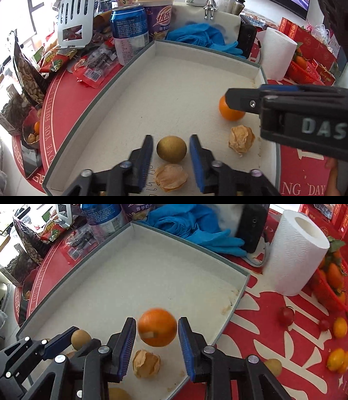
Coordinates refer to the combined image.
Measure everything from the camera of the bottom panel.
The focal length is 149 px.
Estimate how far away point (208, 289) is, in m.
0.184
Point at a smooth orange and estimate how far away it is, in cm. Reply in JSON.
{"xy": [157, 327], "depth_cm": 12.8}
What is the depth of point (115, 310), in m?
0.187
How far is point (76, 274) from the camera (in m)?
0.207
